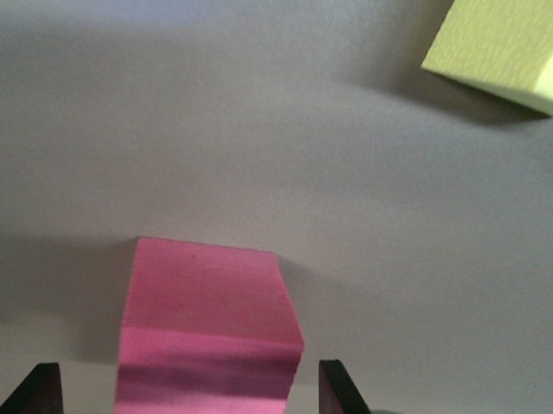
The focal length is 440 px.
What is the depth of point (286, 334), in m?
0.144
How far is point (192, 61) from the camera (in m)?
0.161
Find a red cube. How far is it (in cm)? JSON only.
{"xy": [200, 347], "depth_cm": 13.8}
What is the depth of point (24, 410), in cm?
12.0
